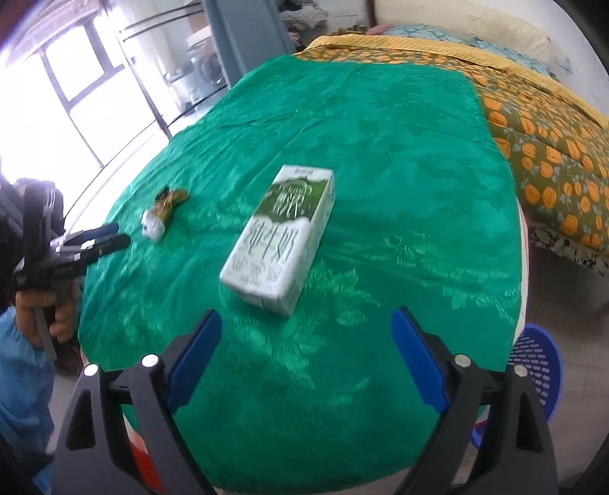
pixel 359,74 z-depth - 0.45m
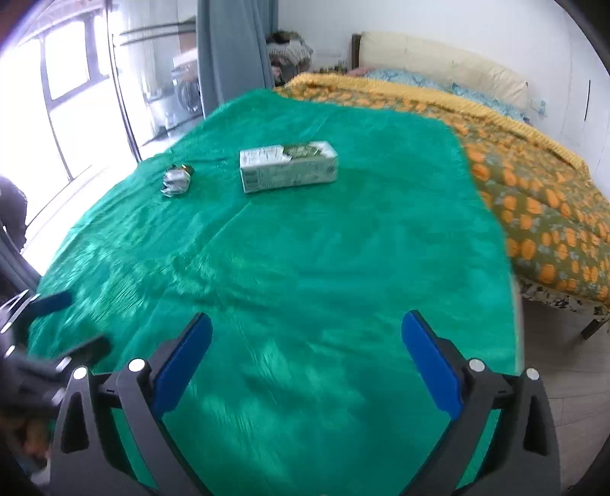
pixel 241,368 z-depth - 0.14m
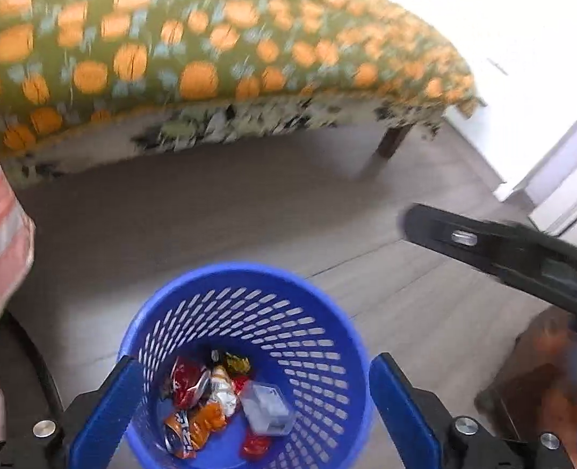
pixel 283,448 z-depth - 0.39m
